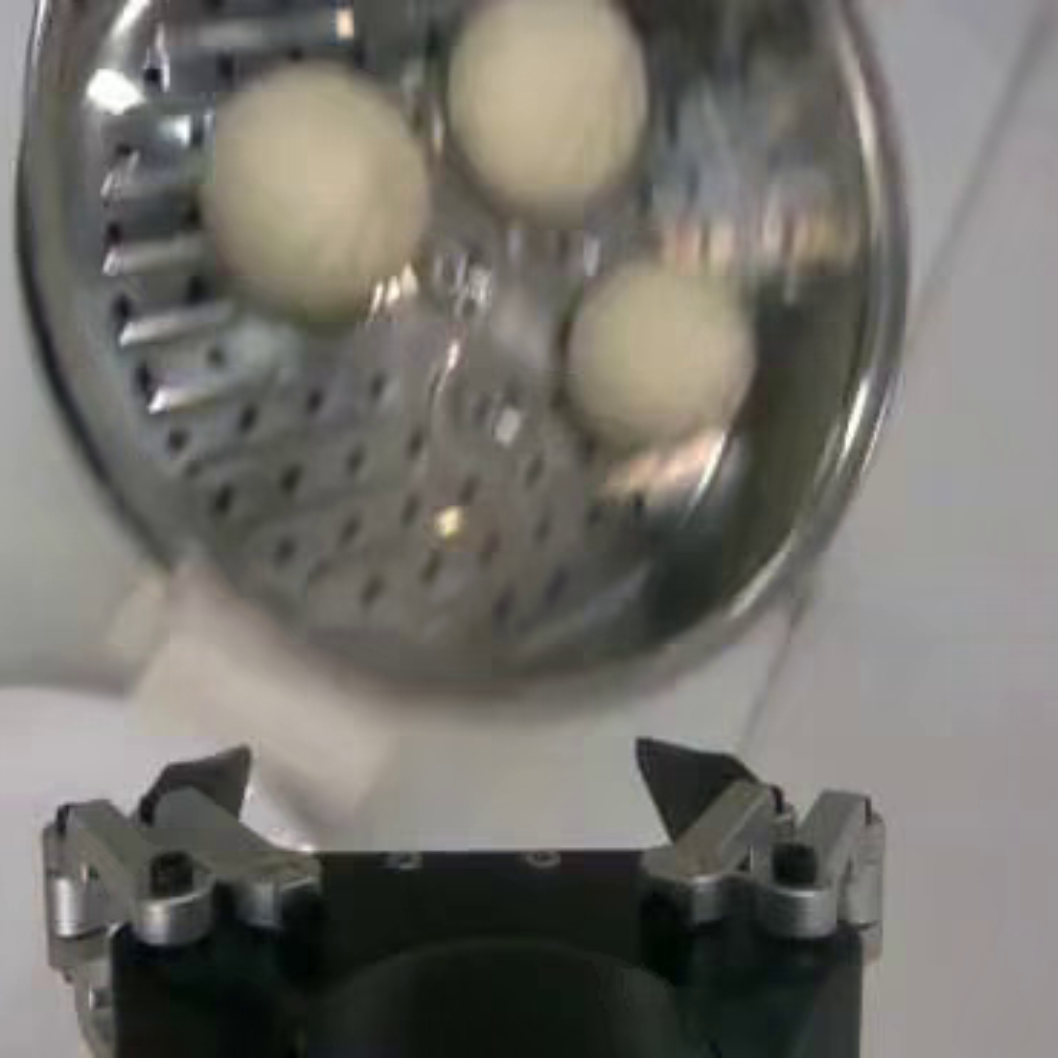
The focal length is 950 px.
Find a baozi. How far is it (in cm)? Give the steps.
Pixel: (314, 188)
Edges: (292, 310), (345, 69)
Size in pixels = sqrt((345 - 292)**2 + (310 - 69)**2) = 247 px
True size ~ 7.5 cm
Distance from the camera = focal length * true size / size in pixels = 950 * 7.5 / 247 = 28.8 cm
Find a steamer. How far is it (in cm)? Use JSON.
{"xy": [401, 495], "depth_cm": 34.5}
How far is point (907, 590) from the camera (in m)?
0.630
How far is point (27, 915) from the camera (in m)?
0.434
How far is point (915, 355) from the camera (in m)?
0.629
